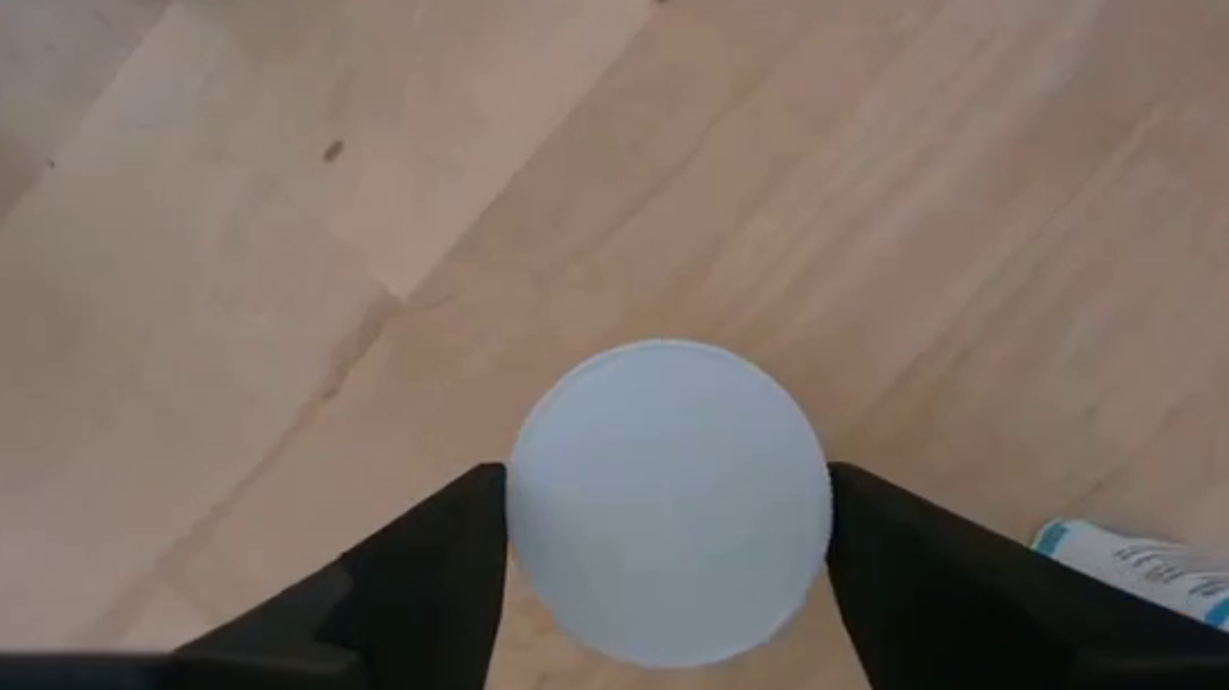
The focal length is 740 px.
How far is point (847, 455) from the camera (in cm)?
15.9
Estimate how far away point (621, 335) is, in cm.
16.4
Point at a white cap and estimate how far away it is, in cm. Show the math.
Pixel: (666, 471)
Edge pixels: (668, 340), (668, 666)
Size in the image = 666 - 340 = 326 px
Physical size ≈ 4.3 cm
Depth = focal length × physical size / size in the image = 740 × 4.3 / 326 = 9.8 cm
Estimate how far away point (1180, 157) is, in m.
0.15
